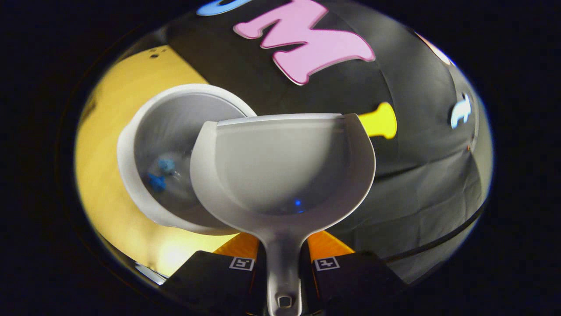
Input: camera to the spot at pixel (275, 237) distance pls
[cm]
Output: 10.2
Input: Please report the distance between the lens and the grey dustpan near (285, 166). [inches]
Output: 6.2
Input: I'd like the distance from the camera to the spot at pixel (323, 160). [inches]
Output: 6.1
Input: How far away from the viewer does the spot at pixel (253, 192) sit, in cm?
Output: 15.2
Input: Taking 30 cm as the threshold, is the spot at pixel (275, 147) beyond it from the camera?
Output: No
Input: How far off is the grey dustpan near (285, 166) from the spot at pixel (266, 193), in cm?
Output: 3.9
